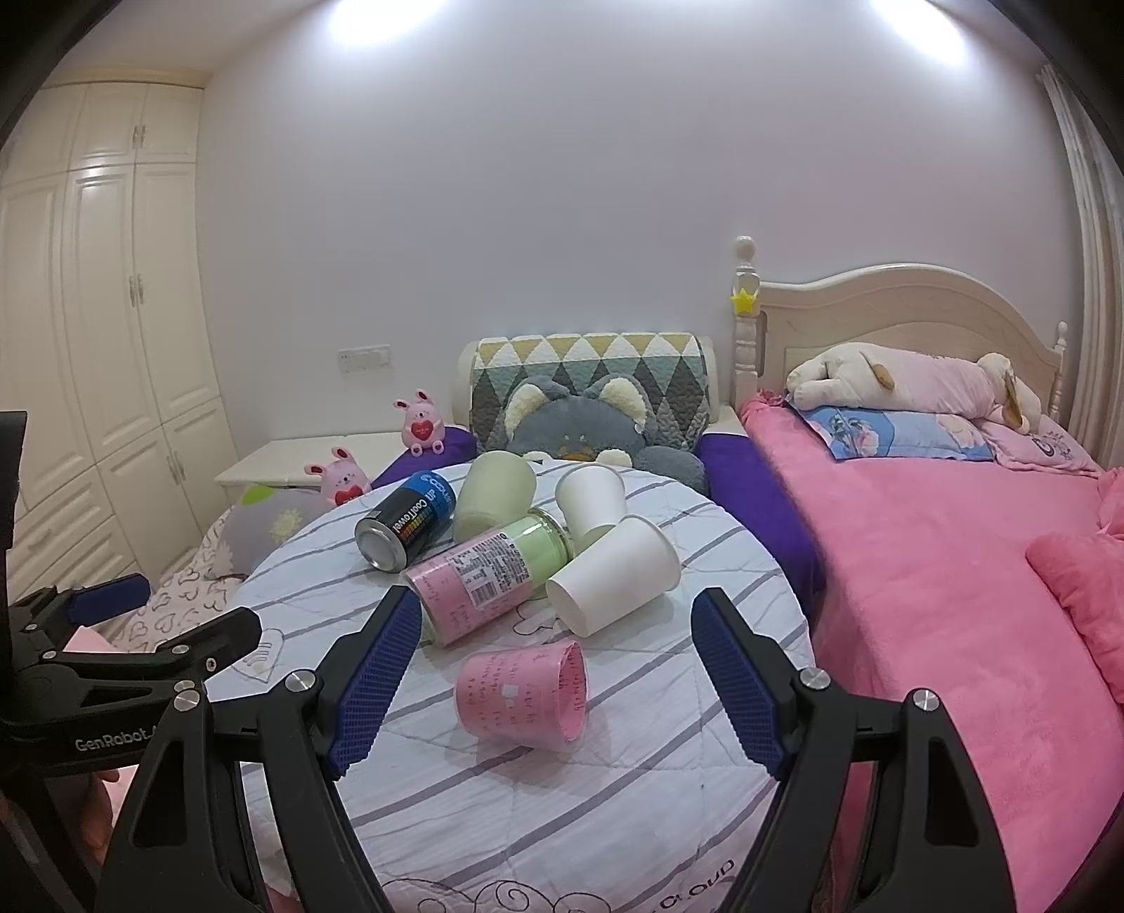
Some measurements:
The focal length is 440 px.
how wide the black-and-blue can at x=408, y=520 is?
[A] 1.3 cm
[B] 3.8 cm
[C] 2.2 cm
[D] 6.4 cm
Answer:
D
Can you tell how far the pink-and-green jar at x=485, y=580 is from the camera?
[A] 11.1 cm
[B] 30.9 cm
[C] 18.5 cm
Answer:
B
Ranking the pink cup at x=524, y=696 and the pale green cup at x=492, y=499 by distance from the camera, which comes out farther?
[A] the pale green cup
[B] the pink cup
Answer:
A
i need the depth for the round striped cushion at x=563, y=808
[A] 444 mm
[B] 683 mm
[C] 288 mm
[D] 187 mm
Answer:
D
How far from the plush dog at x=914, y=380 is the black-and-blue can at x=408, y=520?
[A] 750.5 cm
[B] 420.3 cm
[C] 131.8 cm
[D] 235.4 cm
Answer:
C
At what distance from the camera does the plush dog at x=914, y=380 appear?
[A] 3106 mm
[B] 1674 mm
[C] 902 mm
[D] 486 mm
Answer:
C
